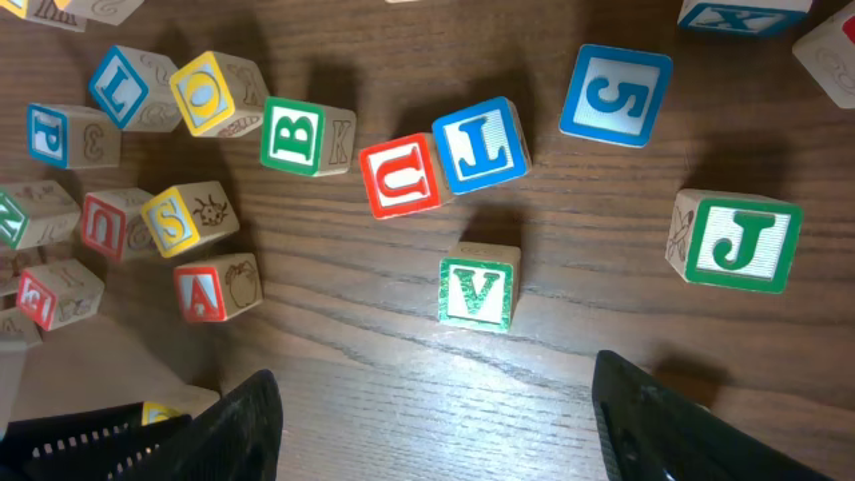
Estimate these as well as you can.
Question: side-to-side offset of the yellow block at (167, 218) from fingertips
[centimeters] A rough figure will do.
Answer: 13 centimeters left, more or less.

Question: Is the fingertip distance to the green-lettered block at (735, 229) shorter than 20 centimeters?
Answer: Yes

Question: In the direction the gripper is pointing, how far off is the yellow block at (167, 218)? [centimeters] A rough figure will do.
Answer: Estimated 13 centimeters.

